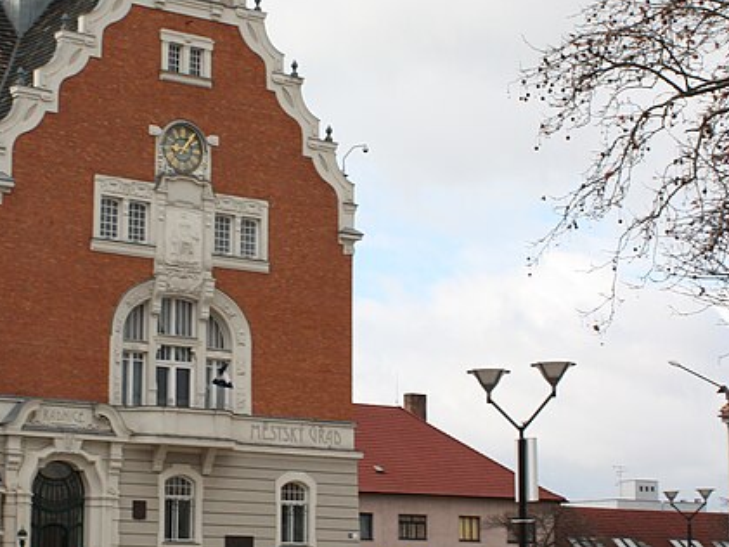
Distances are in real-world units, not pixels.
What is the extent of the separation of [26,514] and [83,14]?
14862mm

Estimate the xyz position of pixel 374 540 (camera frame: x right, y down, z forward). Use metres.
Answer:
(0.40, 11.09, 75.41)

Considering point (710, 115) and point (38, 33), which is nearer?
point (710, 115)

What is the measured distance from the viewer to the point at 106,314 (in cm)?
5186

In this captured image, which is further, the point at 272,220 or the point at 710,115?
the point at 272,220

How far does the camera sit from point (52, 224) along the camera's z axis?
50.9 metres

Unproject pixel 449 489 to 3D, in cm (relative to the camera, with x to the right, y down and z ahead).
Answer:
(358, 920, 7788)

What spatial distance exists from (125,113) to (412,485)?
2911 centimetres

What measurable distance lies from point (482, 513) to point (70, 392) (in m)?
31.7

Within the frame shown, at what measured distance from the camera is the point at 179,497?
52.6 m

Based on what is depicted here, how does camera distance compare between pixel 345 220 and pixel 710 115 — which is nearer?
pixel 710 115

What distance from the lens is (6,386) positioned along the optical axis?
49258 millimetres

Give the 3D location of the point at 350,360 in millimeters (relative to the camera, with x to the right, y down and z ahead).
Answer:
(-456, 2755, 57158)

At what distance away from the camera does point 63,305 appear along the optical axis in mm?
50853

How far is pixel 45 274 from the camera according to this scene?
166 ft

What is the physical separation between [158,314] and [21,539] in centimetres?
848

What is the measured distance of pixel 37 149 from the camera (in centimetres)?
5094

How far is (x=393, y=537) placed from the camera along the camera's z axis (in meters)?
75.8

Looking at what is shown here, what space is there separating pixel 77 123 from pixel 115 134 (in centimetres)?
129

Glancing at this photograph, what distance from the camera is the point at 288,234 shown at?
56.1 meters

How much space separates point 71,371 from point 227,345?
5.48m
